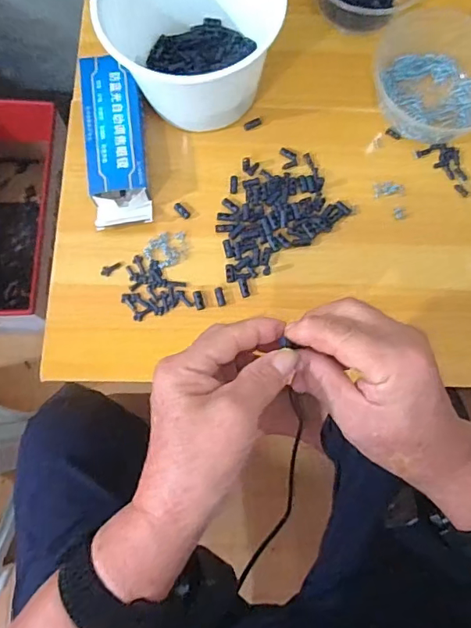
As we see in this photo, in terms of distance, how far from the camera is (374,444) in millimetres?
293

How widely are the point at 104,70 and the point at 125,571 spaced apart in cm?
45.3

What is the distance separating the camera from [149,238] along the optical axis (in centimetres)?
49.4

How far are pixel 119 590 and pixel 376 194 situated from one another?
411mm

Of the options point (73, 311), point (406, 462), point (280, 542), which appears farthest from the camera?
point (280, 542)

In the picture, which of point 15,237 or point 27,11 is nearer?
point 27,11

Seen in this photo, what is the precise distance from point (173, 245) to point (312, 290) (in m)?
0.146

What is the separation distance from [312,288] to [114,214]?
211 mm

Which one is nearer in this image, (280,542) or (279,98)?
(279,98)

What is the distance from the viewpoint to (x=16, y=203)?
98.5 cm

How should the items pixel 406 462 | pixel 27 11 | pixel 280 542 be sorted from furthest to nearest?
pixel 280 542, pixel 27 11, pixel 406 462

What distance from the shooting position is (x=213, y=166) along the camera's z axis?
1.669ft

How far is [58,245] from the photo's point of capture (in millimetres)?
497

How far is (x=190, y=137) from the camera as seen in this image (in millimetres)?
517

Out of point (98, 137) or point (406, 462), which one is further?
point (98, 137)

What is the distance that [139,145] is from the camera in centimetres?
48.1

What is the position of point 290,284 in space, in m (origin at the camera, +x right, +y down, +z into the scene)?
(0.054, -0.029, 0.489)

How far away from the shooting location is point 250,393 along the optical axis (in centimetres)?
28.2

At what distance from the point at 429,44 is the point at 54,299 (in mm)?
511

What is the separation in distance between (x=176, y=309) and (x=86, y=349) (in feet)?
0.303

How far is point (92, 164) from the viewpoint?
47.8 cm

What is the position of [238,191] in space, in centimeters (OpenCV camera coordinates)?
(0.3, -12.6, 50.1)

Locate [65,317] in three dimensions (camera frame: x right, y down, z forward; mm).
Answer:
(-163, 3, 478)
